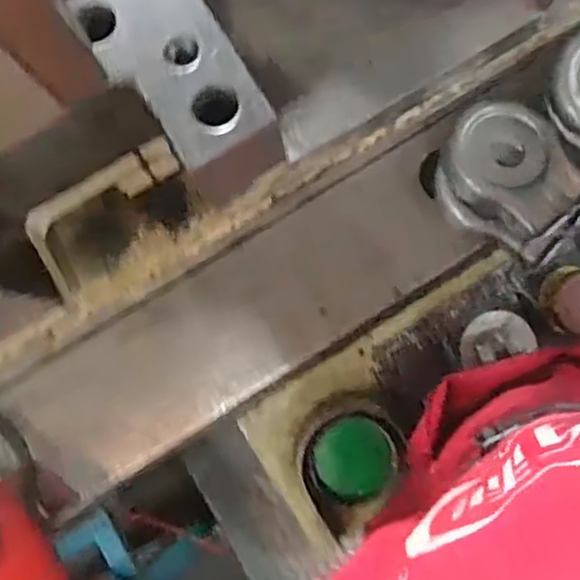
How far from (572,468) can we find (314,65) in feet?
1.046

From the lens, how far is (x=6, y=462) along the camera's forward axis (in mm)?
575

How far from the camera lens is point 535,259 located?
1.869ft

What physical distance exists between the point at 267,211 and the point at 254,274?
6.6cm

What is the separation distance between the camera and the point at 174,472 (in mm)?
1556

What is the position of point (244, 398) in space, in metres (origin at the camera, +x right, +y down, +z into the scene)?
(-0.037, 0.087, 0.595)

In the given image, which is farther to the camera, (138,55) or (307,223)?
(307,223)

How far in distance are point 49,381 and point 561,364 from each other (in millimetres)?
404

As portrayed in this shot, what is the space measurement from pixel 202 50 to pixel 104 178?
18.5 cm

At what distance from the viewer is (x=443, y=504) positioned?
0.361 meters

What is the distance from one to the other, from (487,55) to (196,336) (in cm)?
33.1

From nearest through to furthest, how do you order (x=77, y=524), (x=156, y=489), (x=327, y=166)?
(x=327, y=166) → (x=77, y=524) → (x=156, y=489)

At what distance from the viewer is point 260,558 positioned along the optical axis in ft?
4.072

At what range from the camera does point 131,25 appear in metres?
0.390

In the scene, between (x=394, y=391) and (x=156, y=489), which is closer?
(x=394, y=391)

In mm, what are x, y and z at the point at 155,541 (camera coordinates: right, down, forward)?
(-212, 393, 1187)

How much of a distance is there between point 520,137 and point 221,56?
0.965 feet

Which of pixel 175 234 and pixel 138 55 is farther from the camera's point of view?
pixel 175 234

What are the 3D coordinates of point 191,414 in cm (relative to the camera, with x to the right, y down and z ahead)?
(-8.1, 10.1, 60.0)

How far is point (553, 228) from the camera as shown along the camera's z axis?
545 mm

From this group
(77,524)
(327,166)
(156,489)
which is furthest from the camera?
(156,489)

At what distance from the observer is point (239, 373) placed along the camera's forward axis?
59.9 cm

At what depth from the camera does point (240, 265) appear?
2.033 ft
